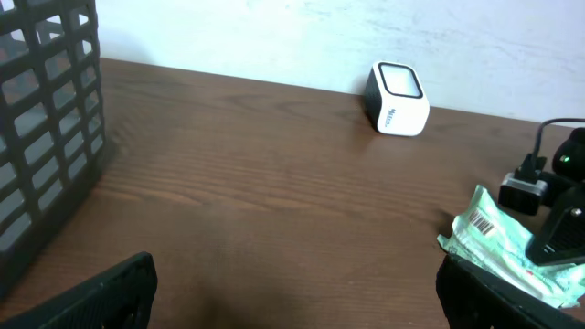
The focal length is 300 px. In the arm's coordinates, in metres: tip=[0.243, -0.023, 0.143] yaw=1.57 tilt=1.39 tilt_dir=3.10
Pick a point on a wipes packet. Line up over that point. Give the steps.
Wipes packet: at (490, 238)
Spot straight below the gripper: below the image
Gap right in the image ≈ 0.215 m
Gap up in the image ≈ 0.131 m
Image right, in the arm's axes = (cos(yaw), sin(yaw)) = (cos(1.57), sin(1.57)) = (0.001, 1.000)
Image up, in the arm's axes = (-sin(yaw), cos(yaw)) = (-1.000, 0.001)
Move = gap right × image right + gap up × image up = 0.215 × (0.001, 1.000) + 0.131 × (-1.000, 0.001) = (-0.131, 0.215) m
Target = tip + move = (0.243, -0.023) + (-0.131, 0.215) = (0.112, 0.192) m
Distance to move = √((-0.131)² + 0.215²) = 0.252 m
Lined up to begin with (within 0.02 m)? 0.252 ≥ 0.02, so no
